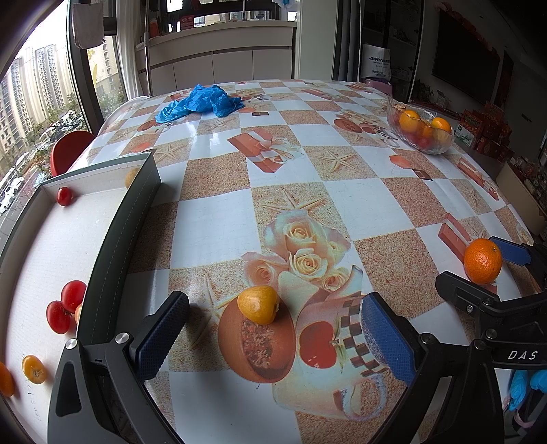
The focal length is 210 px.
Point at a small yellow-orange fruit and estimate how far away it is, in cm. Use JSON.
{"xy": [258, 304], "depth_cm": 9.7}
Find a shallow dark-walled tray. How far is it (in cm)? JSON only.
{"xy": [112, 239], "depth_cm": 10.5}
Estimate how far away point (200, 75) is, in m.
1.126
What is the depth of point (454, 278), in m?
0.098
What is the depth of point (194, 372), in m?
0.087
